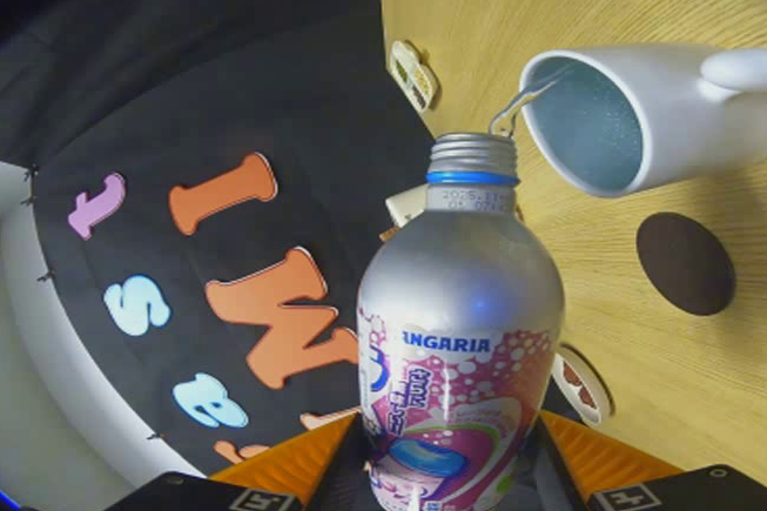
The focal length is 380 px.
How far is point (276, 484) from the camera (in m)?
0.086
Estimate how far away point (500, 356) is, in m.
0.098
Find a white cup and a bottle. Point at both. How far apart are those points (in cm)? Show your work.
White cup: at (656, 114), depth ≈ 8.0 cm
Bottle: at (463, 290), depth ≈ 9.4 cm
Difference across the image ≈ 7.5 cm
Depth difference = 9.4 - 8.0 = 1.4 cm
Straight-line distance = sqrt(difference across the image^2 + depth difference^2) = sqrt(7.5^2 + 1.4^2) = 7.6 cm
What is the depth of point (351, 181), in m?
0.769
